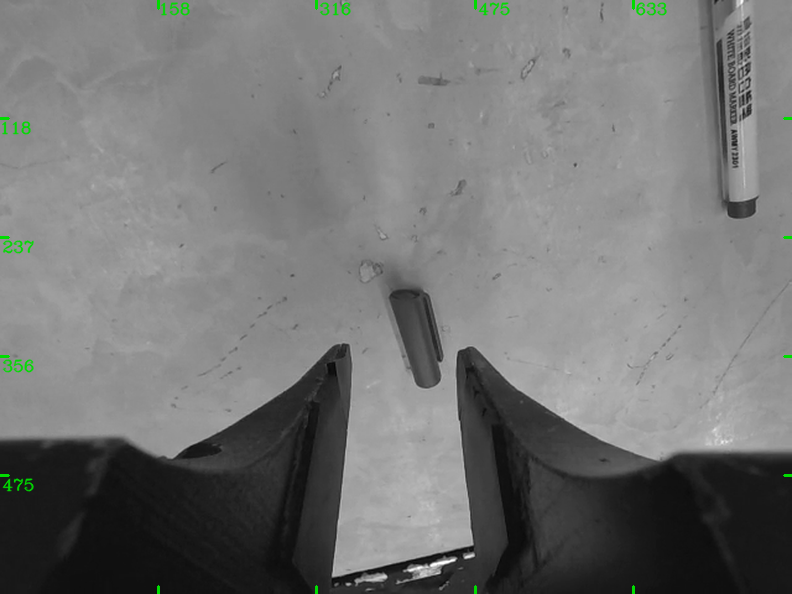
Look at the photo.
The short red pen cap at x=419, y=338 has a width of 1.4cm.
